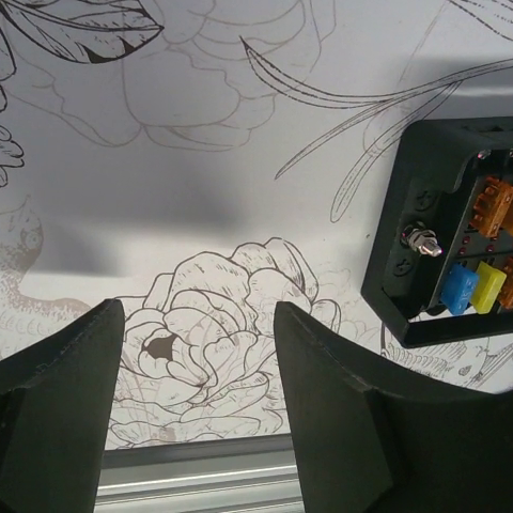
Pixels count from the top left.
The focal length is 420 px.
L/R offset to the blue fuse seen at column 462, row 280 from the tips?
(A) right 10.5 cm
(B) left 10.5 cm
A
